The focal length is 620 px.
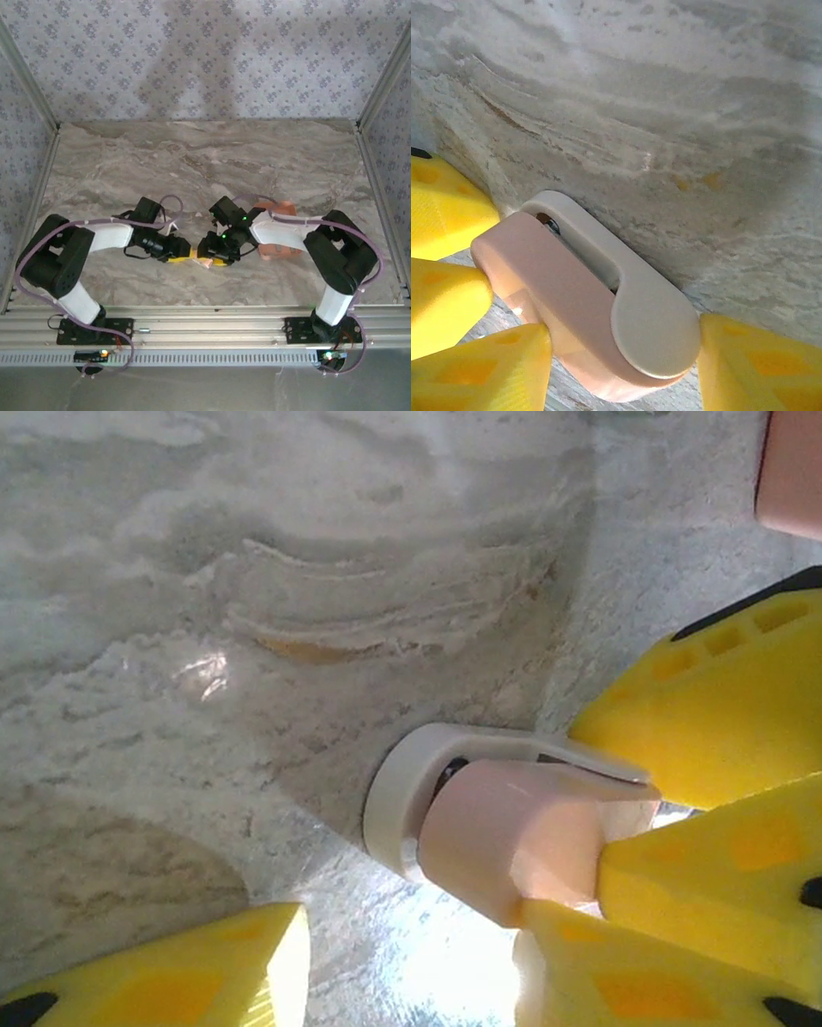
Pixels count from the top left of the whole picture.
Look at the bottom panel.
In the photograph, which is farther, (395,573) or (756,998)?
(395,573)

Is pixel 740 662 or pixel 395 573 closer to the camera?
pixel 395 573

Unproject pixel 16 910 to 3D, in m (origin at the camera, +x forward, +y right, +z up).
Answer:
(0.062, -0.040, -0.020)

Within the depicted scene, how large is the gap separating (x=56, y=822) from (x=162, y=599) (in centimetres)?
2.5

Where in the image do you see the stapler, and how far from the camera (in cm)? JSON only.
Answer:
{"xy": [507, 835], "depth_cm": 9.0}

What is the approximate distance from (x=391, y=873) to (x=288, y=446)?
74 millimetres

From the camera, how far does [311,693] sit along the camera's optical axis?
85 mm

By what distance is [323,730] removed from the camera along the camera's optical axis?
0.290 feet

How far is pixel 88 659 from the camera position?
0.060 m

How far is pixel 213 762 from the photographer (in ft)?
0.248

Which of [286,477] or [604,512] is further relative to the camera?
[604,512]

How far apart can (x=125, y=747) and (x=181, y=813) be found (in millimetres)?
12

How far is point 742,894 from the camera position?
0.277 ft

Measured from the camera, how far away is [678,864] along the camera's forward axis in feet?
0.308

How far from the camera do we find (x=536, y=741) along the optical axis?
4.86 inches

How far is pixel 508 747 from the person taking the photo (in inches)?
4.56

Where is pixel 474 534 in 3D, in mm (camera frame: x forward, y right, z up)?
(102, 11, 30)
